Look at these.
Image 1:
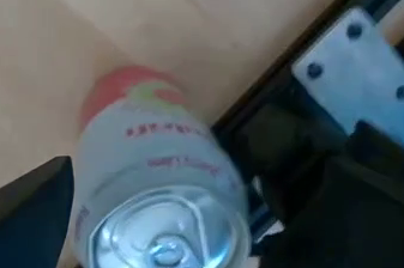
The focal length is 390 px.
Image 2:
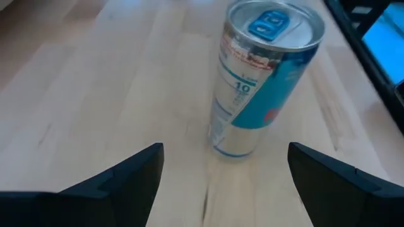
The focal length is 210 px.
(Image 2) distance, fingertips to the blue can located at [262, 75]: 0.048 m
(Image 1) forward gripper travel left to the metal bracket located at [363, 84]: 0.115 m
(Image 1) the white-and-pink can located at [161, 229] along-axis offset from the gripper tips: 0.024 m
